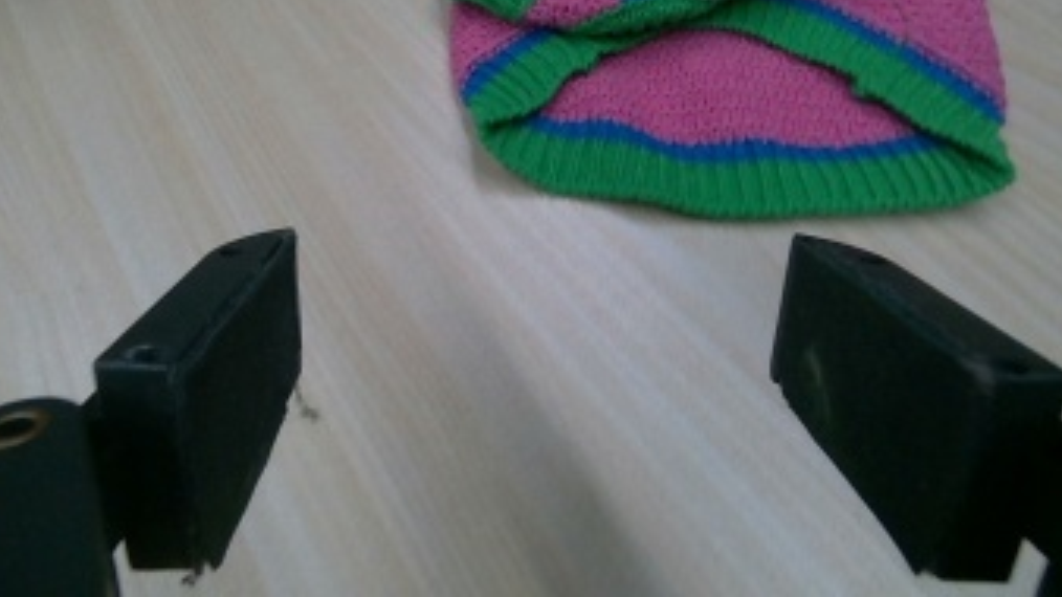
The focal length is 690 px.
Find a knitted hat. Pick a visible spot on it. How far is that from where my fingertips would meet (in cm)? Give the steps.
Where the fingertips would meet: pixel (524, 259), depth ≈ 11.2 cm
Knitted hat: pixel (727, 51), depth ≈ 20.5 cm
Ahead = object depth - fingertip depth = 20.5 - 11.2 = 9.3 cm
Right of the fingertips ≈ 6.9 cm
Down from the fingertips ≈ -5.7 cm
Distance = √(ahead² + right² + down²) = √(9.3² + 6.9² + (-5.7)²) = 12.9 cm
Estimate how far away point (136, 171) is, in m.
0.20
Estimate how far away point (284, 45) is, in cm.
22.0
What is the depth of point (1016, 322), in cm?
16.4
